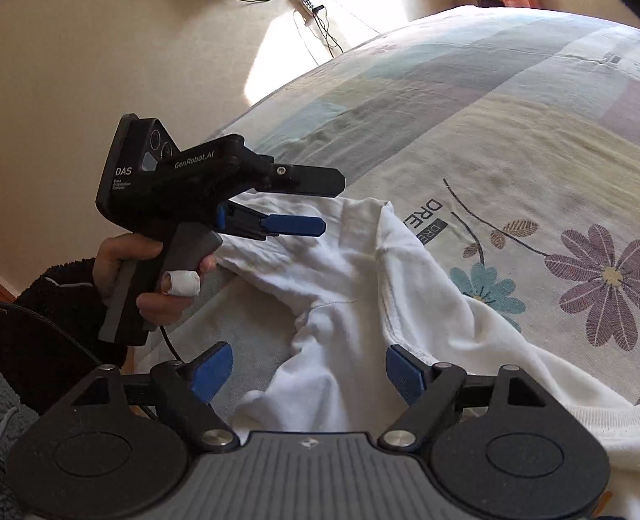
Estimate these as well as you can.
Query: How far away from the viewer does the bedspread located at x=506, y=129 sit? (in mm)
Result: approximately 287 mm
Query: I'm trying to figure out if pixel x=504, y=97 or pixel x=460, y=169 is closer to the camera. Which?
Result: pixel x=460, y=169
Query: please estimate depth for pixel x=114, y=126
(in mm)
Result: approximately 1277 mm
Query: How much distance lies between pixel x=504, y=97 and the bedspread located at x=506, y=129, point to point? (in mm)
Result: approximately 95 mm
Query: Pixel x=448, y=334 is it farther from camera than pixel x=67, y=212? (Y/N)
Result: N
